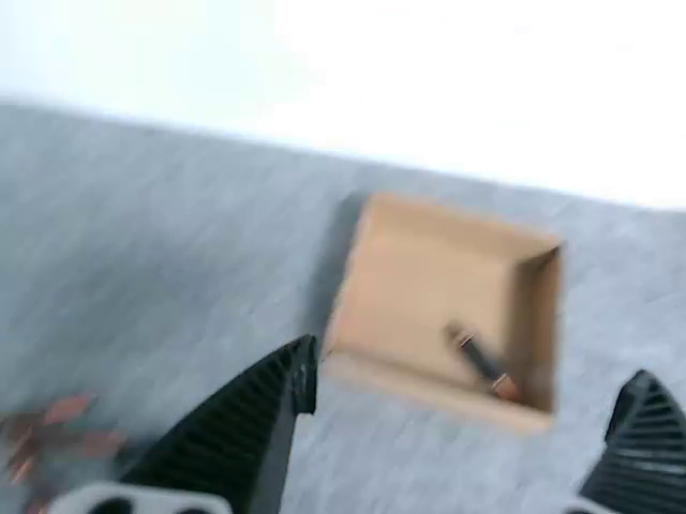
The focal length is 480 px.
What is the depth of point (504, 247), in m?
0.41
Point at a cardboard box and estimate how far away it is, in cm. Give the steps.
Pixel: (430, 265)
Edges: (431, 402), (484, 218)
Apparent span = sqrt((484 - 431)^2 + (402 - 218)^2) = 191 px
True span ≈ 15.1 cm
Distance from the camera = focal length * true span / apparent span = 480 * 15.1 / 191 = 37.9 cm
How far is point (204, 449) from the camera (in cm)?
8.5
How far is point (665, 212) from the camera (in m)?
0.46
